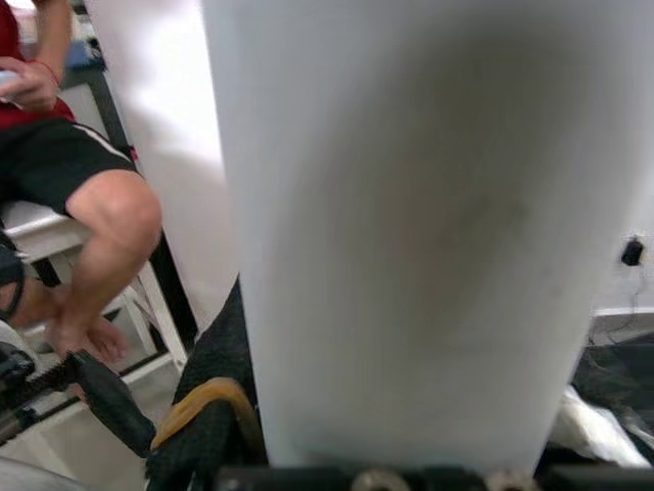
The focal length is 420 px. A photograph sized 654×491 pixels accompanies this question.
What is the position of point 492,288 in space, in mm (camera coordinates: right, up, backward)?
(22, -6, -54)

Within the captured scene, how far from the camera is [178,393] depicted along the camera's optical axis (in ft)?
0.235

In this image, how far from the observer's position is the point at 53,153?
0.801 meters

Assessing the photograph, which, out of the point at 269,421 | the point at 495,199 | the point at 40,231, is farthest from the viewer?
the point at 40,231

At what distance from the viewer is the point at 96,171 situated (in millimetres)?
776

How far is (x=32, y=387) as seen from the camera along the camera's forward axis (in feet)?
0.634

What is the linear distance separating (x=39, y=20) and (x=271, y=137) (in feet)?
3.449

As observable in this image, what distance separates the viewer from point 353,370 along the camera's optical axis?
2.42 inches

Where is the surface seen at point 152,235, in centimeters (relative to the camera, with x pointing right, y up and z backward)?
(-32.6, 1.0, -77.1)

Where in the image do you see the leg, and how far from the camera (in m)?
(114, 230), 0.749 m

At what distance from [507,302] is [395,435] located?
2.8cm

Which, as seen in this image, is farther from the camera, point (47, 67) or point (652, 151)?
point (47, 67)

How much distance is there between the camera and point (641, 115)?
0.156 feet

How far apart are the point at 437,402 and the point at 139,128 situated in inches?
44.18

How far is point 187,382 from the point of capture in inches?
2.83

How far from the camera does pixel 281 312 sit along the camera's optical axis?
63 mm

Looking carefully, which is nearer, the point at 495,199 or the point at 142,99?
the point at 495,199

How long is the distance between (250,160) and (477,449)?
0.058 metres
